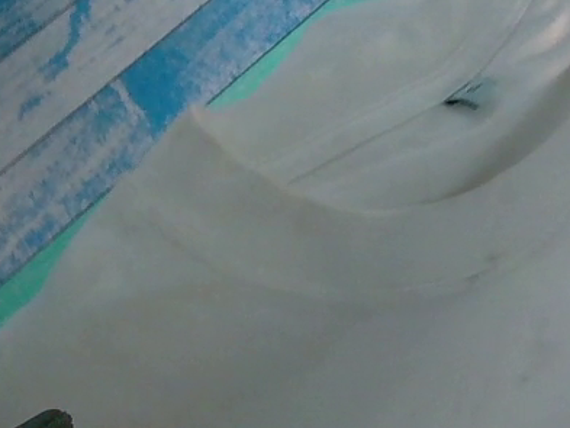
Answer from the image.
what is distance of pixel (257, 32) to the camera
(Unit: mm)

roughly 661 mm

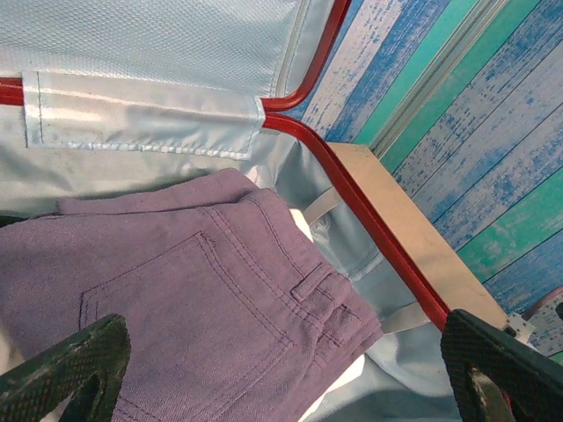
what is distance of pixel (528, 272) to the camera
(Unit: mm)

roughly 643 mm

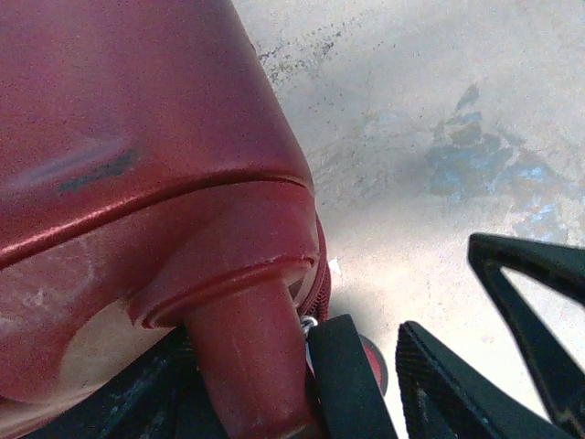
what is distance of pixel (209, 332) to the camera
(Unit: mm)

roughly 84 mm

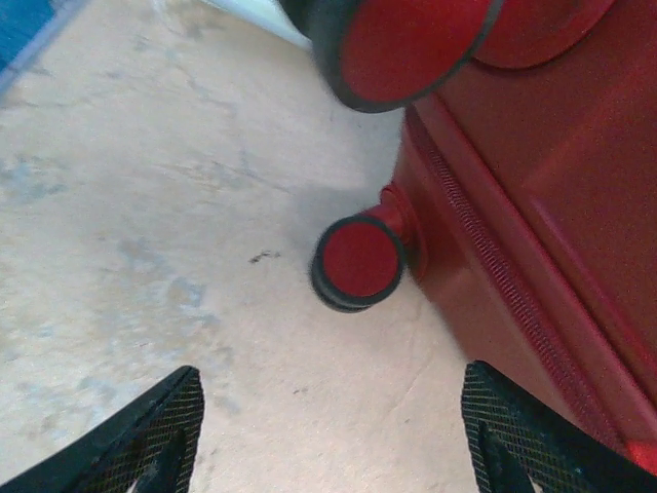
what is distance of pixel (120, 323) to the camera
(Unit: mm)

roughly 264 mm

